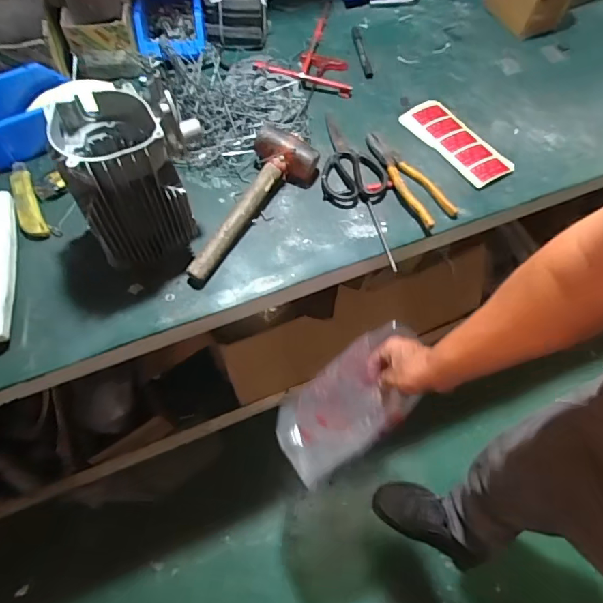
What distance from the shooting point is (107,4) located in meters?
0.88

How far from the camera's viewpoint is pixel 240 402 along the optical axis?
117.9cm

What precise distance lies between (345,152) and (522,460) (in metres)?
0.53

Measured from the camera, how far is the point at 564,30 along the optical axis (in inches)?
37.69

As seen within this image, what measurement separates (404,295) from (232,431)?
568mm

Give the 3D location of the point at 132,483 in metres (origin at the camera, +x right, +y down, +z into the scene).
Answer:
(-0.424, 0.457, 1.188)

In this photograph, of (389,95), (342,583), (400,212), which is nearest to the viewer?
(400,212)

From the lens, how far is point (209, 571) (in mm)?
1114

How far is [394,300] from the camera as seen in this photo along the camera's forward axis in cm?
119.2

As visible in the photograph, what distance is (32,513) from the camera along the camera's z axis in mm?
1144

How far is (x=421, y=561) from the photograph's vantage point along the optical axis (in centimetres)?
113.0

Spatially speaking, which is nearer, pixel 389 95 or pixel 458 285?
pixel 389 95

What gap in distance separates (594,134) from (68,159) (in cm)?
83.5

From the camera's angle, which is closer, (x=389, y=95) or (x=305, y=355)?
(x=389, y=95)

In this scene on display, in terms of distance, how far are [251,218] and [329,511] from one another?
825 mm

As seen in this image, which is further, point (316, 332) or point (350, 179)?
point (316, 332)

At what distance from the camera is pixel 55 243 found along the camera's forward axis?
26.86 inches

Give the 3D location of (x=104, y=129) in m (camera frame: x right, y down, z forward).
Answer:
(-0.237, -0.207, 0.568)

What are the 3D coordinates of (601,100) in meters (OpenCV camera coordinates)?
(0.550, -0.368, 0.865)

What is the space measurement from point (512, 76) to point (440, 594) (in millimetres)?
1116

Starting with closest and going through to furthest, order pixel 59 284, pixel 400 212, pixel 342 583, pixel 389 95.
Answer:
1. pixel 59 284
2. pixel 400 212
3. pixel 389 95
4. pixel 342 583

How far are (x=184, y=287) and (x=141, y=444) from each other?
2.081ft

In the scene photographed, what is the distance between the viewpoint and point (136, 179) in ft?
1.73
